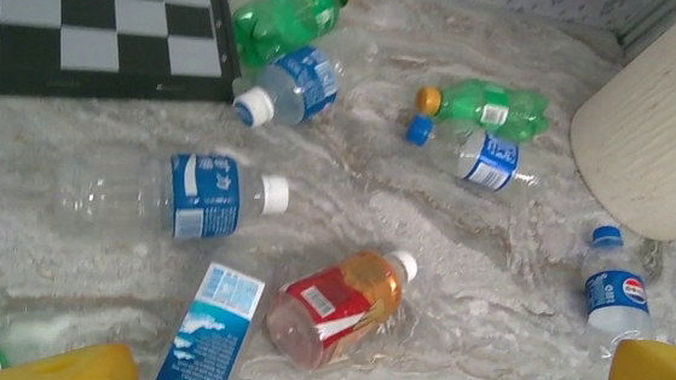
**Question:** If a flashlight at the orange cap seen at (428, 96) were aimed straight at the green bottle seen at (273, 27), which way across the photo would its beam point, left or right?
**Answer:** Left

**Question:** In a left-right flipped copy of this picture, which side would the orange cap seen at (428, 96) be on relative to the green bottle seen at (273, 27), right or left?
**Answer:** Left

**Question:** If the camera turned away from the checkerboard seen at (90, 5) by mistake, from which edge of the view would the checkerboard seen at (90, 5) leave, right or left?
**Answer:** Left

